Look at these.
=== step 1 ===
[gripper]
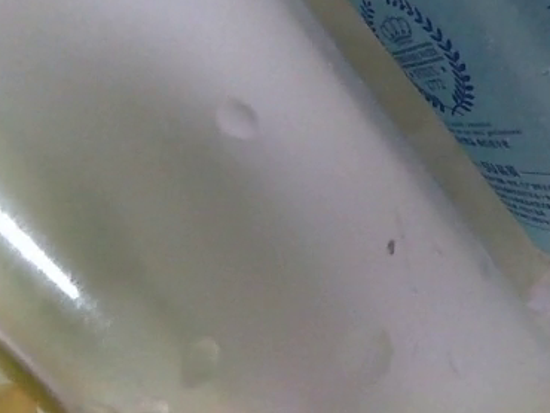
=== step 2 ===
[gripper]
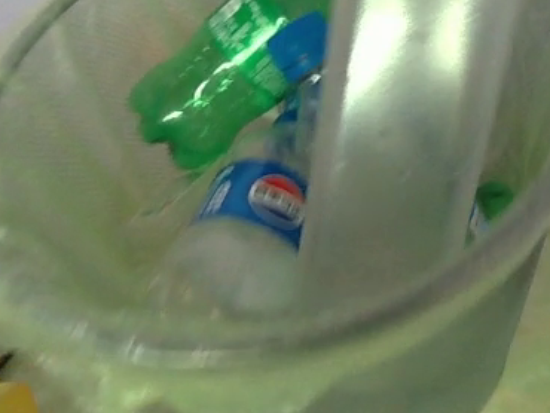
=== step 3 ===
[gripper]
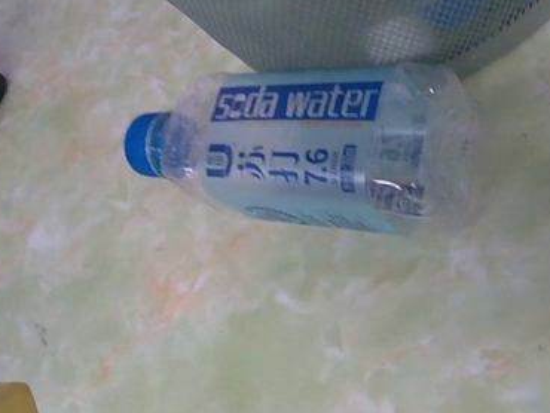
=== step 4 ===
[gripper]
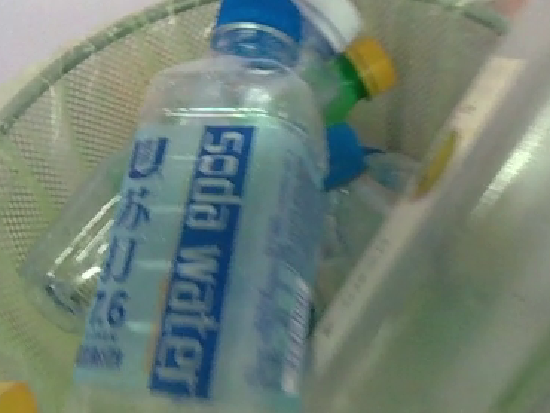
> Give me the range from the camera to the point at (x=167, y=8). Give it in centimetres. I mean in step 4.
29.9
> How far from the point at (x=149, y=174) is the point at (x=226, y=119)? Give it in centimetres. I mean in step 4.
2.8
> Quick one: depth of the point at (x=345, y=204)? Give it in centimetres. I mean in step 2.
19.7
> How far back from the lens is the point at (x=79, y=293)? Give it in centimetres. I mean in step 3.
32.7
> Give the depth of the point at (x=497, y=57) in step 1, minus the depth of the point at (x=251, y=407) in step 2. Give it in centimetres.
-12.4
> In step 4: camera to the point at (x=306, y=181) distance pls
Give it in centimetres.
18.0
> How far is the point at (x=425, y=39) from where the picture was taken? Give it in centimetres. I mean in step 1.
9.2
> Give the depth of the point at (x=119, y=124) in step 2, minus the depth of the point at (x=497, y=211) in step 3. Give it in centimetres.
10.9
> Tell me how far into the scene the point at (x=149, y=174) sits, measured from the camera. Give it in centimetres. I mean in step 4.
17.2
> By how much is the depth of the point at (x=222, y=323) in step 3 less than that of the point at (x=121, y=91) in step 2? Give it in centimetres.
5.8
